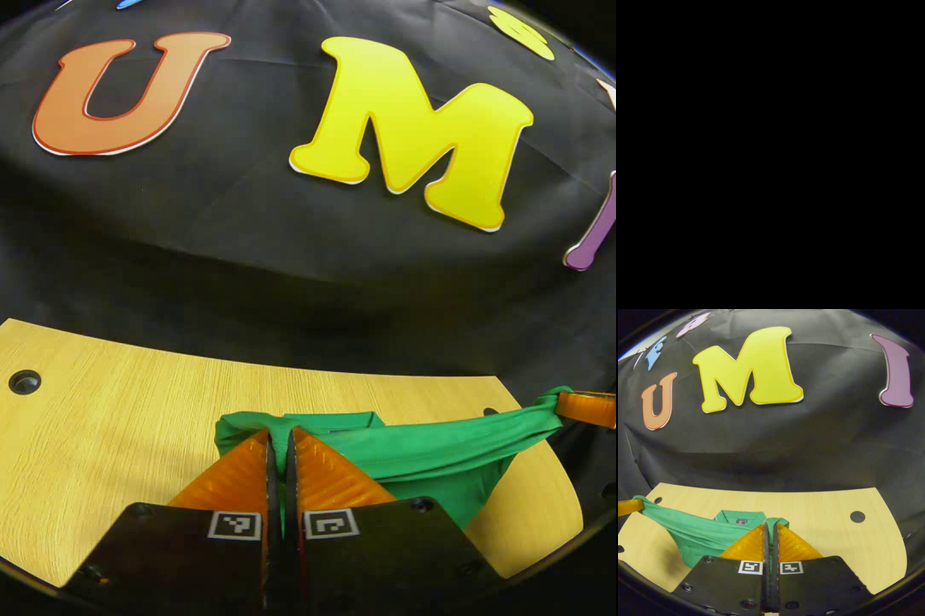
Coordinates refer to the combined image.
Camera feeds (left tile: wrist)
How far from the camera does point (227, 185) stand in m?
0.25

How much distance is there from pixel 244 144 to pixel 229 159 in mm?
25

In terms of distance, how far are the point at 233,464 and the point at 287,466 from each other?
0.079 ft

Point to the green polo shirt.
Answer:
(416, 449)

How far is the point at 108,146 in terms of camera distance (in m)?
0.19

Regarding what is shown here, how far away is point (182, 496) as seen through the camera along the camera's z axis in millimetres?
71

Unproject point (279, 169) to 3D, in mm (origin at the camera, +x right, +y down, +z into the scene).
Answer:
(-26, -164, 252)

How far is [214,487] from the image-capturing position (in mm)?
81

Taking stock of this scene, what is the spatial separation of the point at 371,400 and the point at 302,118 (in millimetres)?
442

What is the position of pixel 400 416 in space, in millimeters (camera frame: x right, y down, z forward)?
(150, 192, 383)

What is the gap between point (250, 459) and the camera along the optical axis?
0.346ft

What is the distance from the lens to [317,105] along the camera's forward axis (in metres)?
0.21

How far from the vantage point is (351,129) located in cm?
23.5

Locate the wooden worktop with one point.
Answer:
[91, 437]

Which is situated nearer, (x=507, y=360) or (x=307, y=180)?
(x=307, y=180)

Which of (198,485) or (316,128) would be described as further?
(316,128)

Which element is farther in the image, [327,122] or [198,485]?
[327,122]

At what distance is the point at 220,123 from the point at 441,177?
0.27 metres

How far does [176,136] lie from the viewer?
8.04 inches
